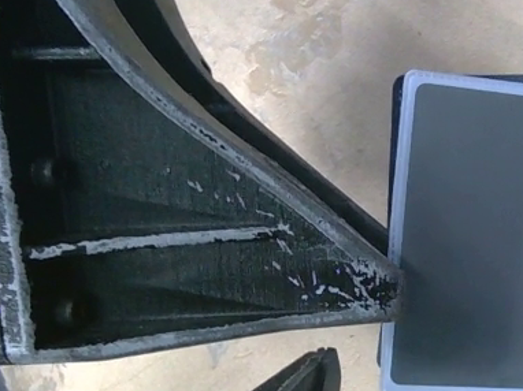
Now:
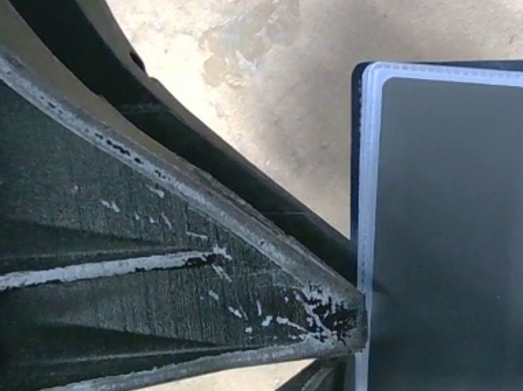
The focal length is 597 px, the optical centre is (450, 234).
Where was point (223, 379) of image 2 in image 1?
[257, 364]
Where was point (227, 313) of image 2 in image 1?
[287, 282]
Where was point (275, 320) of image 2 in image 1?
[328, 289]
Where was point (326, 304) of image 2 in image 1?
[371, 277]
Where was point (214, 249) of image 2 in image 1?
[279, 226]
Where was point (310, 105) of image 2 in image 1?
[348, 113]
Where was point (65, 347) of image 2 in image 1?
[152, 305]
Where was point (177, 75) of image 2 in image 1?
[224, 84]
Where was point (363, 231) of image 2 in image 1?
[401, 220]
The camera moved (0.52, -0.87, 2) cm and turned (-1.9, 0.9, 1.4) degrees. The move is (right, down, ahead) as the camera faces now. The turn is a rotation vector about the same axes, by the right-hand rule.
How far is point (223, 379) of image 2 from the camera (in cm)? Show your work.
Match in image 1: (257, 364)
Lens distortion: small
Without the rotation = (257, 364) rotated by (1.9, -0.9, -1.4) degrees = (251, 349)
Shift in y = 349 - 379 = -30 px
Pixels from centre = 349 - 234 = 115 px
Depth = (focal length × move down - pixels from centre × move ahead) / shift = (597 × (-0.87) - 115 × 2) / (-30) = (-519.39 - 230) / (-30) = -749.39 / (-30) = 25.0 cm
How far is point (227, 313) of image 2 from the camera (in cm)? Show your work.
Match in image 1: (287, 282)
Lens distortion: small
Without the rotation = (287, 282) rotated by (1.9, -0.9, -1.4) degrees = (278, 266)
Shift in x = 278 - 227 = 51 px
Pixels from centre = 278 - 450 = -172 px
Depth = (focal length × move right - pixels from centre × move ahead) / shift = (597 × 0.52 - (-172) × 2) / 51 = (310.44 - (-344)) / 51 = 654.44 / 51 = 12.8 cm
